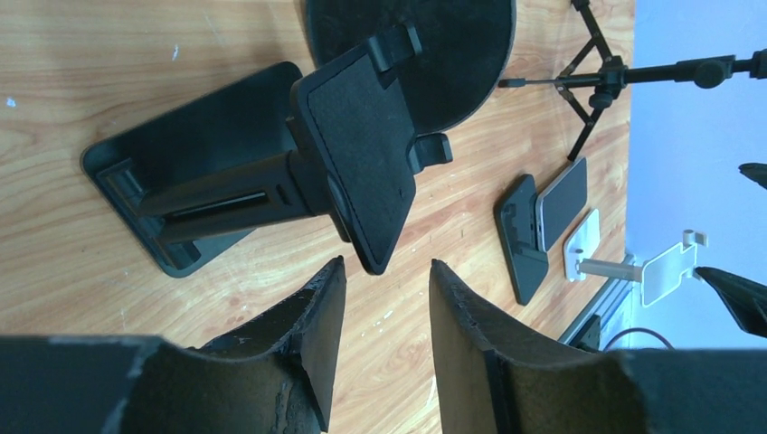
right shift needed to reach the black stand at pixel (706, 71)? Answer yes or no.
Yes.

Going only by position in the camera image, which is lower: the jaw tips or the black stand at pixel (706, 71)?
The jaw tips are lower in the camera image.

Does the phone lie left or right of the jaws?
Right, I think.

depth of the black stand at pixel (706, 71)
Roughly 12.6 inches.

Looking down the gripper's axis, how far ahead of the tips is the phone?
Looks like 9.0 inches.

